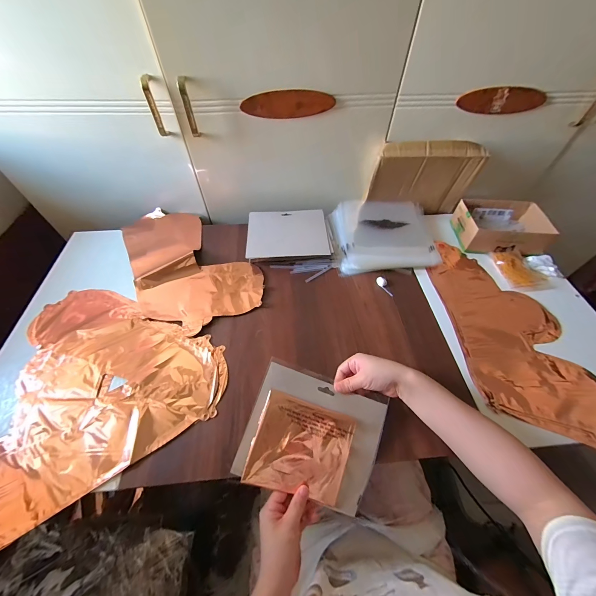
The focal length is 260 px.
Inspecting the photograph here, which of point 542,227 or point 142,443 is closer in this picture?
point 142,443

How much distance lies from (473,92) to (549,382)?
59.5 cm

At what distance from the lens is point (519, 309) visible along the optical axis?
1.856 feet

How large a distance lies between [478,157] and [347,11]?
1.670ft

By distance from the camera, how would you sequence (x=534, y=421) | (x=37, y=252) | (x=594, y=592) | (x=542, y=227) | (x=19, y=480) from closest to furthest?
(x=594, y=592), (x=19, y=480), (x=534, y=421), (x=542, y=227), (x=37, y=252)

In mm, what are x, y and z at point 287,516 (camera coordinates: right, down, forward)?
(-14, 300, 362)

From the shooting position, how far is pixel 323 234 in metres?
0.65

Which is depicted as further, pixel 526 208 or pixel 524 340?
pixel 526 208

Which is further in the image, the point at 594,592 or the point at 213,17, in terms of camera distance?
the point at 213,17

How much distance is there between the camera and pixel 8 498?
37.8 centimetres

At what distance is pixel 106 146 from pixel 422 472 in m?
1.10

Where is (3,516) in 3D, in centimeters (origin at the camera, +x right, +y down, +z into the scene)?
(-40.8, 30.3, 36.5)

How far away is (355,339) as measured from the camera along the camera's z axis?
51.9cm

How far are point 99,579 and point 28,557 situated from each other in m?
0.17

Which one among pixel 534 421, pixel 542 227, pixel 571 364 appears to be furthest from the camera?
pixel 542 227

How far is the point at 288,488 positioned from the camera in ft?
1.29

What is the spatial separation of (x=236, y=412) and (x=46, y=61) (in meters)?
0.92

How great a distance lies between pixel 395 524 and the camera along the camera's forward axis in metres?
0.47

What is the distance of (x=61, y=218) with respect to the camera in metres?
0.76

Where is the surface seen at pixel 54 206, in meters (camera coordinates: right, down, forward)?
(-0.684, -0.256, 0.741)

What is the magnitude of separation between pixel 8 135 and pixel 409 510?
46.82 inches

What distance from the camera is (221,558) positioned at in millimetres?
926

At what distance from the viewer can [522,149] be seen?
0.72 m
